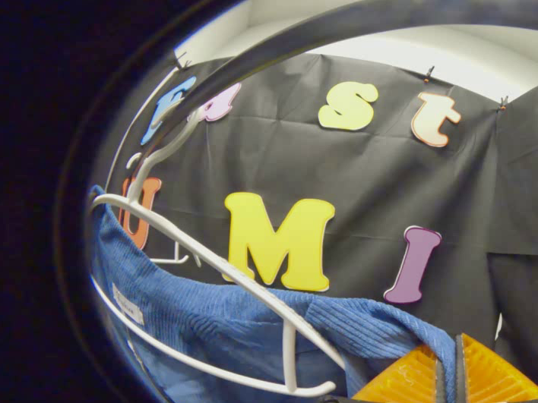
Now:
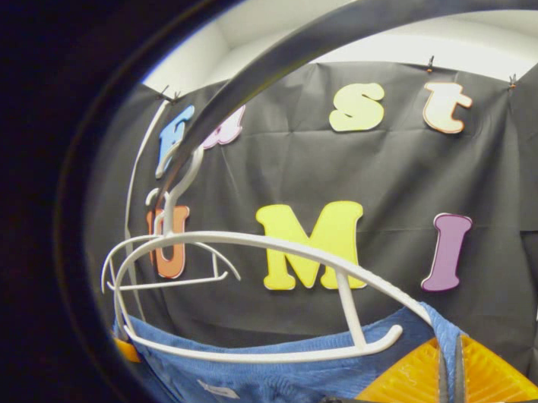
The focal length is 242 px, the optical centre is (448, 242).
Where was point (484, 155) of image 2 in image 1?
[462, 173]
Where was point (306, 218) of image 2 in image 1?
[275, 212]
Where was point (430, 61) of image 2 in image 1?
[429, 71]
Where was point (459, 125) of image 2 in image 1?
[444, 140]
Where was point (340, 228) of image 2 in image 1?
[309, 227]
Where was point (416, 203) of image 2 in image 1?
[388, 212]
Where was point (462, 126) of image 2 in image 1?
[446, 141]
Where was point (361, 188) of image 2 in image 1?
[336, 189]
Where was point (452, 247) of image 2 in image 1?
[419, 261]
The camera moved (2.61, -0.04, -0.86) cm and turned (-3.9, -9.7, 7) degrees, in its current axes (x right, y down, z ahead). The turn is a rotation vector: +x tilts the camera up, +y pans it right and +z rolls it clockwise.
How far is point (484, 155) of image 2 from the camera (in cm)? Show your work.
In image 1: (462, 173)
Lens distortion: too large to triangulate
Depth by eye ≈ 85.7 cm
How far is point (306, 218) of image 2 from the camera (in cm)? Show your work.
In image 1: (275, 212)
Lens distortion: too large to triangulate
Depth by eye ≈ 62.0 cm
